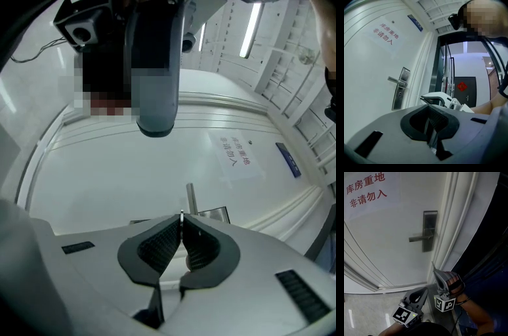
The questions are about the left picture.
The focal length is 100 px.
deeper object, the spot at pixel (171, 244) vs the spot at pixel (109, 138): The spot at pixel (109, 138).
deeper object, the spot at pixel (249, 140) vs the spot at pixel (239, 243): The spot at pixel (249, 140).
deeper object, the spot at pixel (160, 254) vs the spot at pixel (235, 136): The spot at pixel (235, 136).
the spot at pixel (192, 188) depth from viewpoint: 28 cm.
